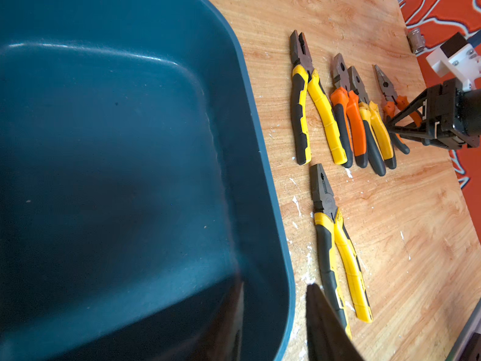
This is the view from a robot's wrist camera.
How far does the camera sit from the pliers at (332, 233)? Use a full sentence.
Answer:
The pliers at (332, 233) lies at roughly 22.7 centimeters from the camera.
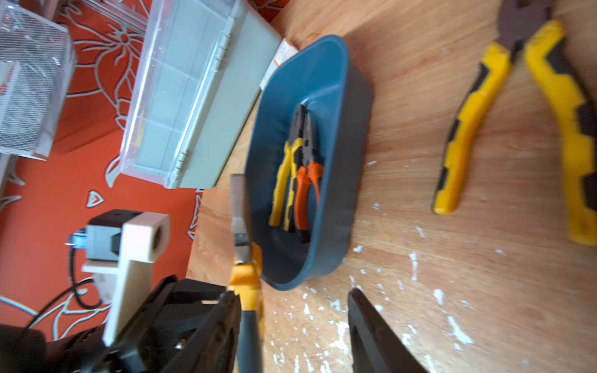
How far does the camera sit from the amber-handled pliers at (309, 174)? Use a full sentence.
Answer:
The amber-handled pliers at (309, 174) lies at roughly 26.5 centimeters from the camera.
